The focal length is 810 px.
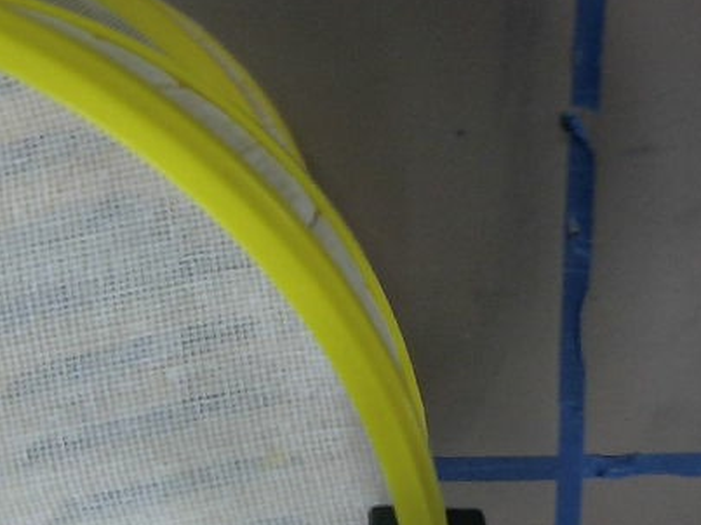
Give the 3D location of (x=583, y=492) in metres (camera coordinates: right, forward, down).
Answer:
(0.090, 0.310, 0.089)

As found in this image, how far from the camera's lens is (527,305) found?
295 millimetres

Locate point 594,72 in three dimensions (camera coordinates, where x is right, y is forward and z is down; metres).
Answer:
(0.084, 0.278, -0.066)

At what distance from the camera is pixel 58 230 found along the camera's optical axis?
15.5cm

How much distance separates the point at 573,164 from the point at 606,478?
0.122 metres

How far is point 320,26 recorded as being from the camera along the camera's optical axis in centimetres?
27.7

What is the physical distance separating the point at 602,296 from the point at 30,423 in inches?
8.02

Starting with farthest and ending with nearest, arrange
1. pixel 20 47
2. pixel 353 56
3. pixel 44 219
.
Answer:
1. pixel 353 56
2. pixel 44 219
3. pixel 20 47

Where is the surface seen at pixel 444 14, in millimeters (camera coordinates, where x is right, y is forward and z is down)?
(32, 275, -84)

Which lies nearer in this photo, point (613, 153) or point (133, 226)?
point (133, 226)

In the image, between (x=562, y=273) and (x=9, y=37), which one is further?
(x=562, y=273)

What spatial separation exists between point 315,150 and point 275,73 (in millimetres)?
30

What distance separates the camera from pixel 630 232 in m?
0.289

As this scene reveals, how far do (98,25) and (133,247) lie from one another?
4.1cm

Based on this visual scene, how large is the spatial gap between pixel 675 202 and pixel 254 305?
187mm

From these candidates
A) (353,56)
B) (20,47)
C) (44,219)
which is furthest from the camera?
(353,56)

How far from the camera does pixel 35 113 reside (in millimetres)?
149

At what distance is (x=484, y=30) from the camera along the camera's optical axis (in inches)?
10.86

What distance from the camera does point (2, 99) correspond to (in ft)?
0.488

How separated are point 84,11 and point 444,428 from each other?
190mm

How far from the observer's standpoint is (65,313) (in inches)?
6.26

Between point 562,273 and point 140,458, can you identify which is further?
point 562,273

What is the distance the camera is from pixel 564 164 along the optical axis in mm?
284
